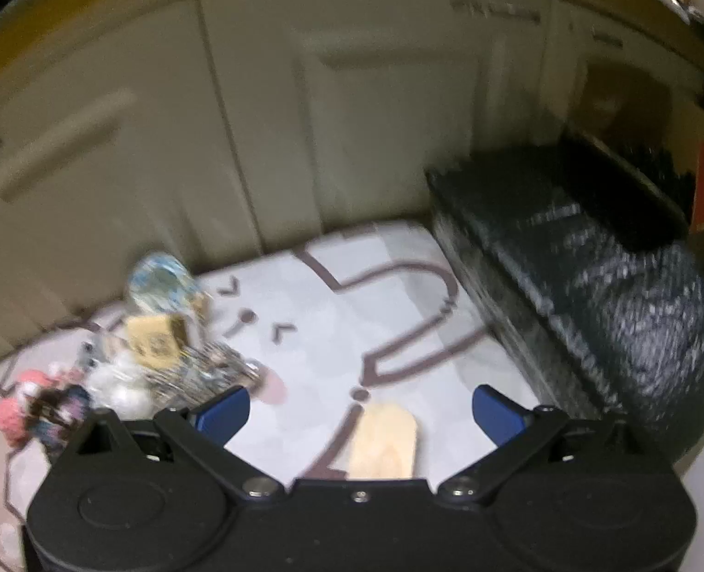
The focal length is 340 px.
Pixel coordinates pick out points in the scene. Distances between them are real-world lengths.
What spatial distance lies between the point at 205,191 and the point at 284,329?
15.4 centimetres

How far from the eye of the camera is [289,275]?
0.355 m

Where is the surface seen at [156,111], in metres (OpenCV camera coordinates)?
(-0.163, -0.147, 0.226)

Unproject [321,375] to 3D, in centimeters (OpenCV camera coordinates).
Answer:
(-2.6, 7.5, 28.3)

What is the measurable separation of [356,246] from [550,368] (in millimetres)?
234

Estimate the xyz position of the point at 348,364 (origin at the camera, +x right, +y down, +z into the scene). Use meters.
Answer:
(-0.003, 0.067, 0.288)

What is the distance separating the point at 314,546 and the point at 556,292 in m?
0.253

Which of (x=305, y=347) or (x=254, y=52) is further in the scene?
(x=305, y=347)

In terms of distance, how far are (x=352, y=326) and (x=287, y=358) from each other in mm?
66

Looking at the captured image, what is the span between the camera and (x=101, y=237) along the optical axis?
11.24 inches

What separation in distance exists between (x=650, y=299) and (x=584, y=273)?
7.0 centimetres

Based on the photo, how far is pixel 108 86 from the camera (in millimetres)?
189

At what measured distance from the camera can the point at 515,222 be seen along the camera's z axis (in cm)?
27.9

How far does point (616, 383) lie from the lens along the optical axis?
18.0 cm

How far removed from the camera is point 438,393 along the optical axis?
0.264m

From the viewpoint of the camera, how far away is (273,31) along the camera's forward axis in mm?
211

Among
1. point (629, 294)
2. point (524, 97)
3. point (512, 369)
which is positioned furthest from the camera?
point (524, 97)

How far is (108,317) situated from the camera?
1.087 ft

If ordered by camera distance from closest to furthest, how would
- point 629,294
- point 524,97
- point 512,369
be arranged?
1. point 629,294
2. point 512,369
3. point 524,97

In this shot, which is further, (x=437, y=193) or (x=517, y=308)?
(x=437, y=193)

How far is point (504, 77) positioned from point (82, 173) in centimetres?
43.1

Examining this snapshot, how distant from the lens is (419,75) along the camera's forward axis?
27.7 cm

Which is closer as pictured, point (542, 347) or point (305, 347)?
point (542, 347)
